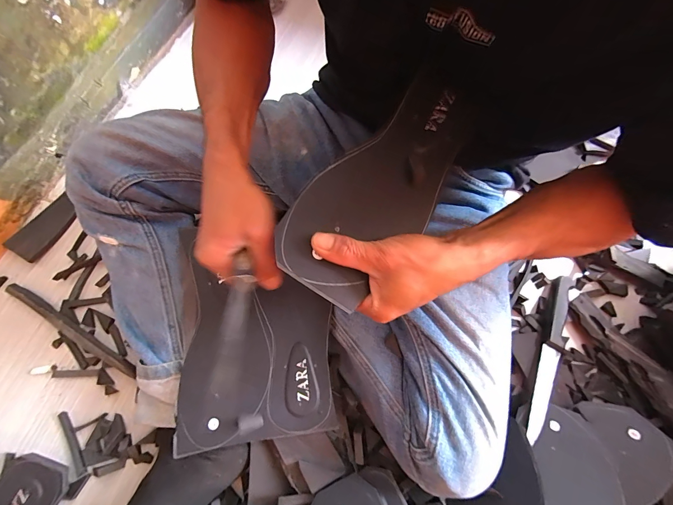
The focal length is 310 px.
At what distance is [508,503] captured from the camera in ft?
1.07

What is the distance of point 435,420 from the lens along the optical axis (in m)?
0.30

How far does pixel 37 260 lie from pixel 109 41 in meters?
0.44

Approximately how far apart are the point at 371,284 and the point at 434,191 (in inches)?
4.08

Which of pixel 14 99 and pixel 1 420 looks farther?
pixel 14 99

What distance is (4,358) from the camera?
45.1 cm

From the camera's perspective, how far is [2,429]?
0.42 m

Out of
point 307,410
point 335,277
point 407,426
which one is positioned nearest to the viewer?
point 335,277

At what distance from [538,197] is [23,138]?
778 millimetres

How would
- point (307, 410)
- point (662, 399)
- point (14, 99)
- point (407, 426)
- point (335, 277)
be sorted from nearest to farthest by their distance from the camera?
point (335, 277)
point (407, 426)
point (307, 410)
point (662, 399)
point (14, 99)

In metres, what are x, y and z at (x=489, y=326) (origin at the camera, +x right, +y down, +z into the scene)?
(0.169, 0.081, 0.345)

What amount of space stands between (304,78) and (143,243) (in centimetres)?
50.8

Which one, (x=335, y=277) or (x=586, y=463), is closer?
(x=335, y=277)

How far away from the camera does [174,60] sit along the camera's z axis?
69.7 centimetres

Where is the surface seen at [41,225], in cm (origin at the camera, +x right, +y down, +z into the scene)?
(-48.8, -4.5, 51.7)

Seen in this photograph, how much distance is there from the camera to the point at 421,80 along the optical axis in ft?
0.96

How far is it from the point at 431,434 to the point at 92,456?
425 mm

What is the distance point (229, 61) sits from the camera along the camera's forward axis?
0.964ft

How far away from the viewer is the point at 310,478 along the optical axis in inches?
13.35

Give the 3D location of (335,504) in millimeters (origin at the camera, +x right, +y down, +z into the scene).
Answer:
(-1, 259, 322)

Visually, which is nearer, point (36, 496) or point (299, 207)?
point (299, 207)

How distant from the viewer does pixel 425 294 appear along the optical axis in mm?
237

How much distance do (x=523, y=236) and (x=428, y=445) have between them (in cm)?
21.2
